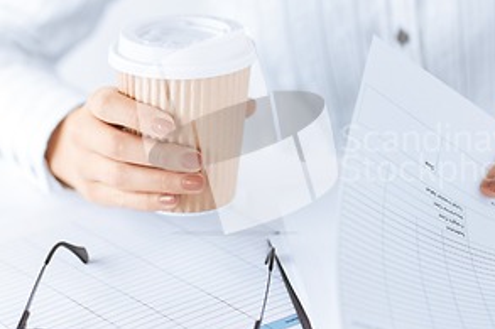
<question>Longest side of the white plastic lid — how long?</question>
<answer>8.5cm</answer>
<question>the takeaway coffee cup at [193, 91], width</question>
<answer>7.6cm</answer>
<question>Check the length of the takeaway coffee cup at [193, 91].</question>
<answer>11.6cm</answer>
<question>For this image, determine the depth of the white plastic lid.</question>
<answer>86.3cm</answer>
